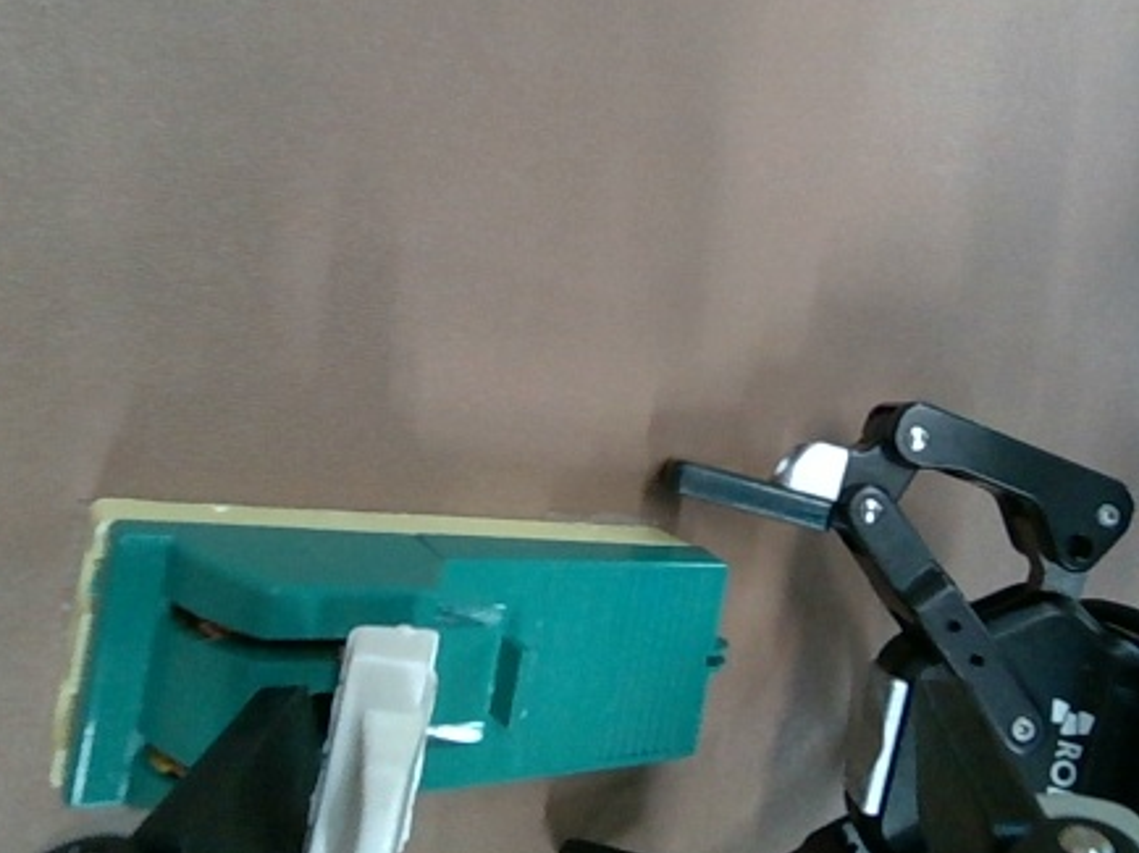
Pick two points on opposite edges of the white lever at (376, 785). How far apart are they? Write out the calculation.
Actual span ~ 1.2 cm
Edge pixels: (321, 774), (416, 794)
Span in pixels = sqrt((416 - 321)**2 + (794 - 774)**2) = 97 px
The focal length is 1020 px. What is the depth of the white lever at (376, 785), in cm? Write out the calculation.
Distance from the camera = focal length * actual span / span in pixels = 1020 * 1.2 / 97 = 12.6 cm
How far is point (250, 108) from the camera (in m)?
0.18
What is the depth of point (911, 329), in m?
0.29
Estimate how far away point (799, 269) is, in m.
0.26
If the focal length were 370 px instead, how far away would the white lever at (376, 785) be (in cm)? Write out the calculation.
Distance from the camera = focal length * actual span / span in pixels = 370 * 1.2 / 97 = 4.6 cm
